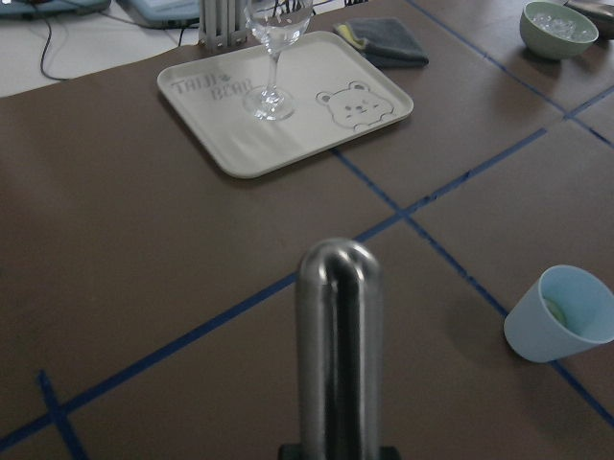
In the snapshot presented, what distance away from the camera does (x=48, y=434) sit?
343mm

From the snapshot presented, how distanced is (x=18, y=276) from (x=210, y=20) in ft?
1.362

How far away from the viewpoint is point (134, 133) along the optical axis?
21.21 inches

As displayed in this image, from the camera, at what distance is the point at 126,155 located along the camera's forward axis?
516 mm

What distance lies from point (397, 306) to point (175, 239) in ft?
0.787

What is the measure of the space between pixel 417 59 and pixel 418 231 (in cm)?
33.9

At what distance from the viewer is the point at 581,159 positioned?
64.4 centimetres

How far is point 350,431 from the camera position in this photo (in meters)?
0.099

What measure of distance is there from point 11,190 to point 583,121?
2.605 feet

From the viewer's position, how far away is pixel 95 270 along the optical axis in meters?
0.428

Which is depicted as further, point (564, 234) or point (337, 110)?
point (337, 110)

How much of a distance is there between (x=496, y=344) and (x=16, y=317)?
45.2 cm

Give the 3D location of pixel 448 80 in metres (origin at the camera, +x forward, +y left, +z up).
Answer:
(0.710, -0.224, 0.242)

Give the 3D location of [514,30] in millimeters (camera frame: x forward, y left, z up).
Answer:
(844, -393, 385)

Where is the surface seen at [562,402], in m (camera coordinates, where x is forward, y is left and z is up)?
(0.424, -0.244, -0.162)

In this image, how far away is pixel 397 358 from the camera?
42.5 centimetres

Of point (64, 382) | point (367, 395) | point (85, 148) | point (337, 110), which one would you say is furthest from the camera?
point (337, 110)

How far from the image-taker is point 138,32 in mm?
834

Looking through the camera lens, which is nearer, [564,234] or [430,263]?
[430,263]

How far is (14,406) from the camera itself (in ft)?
1.150

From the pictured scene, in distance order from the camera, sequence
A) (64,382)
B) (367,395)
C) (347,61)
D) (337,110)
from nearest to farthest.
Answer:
(367,395), (64,382), (337,110), (347,61)

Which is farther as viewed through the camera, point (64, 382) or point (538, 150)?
point (538, 150)

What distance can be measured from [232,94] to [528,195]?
415 mm
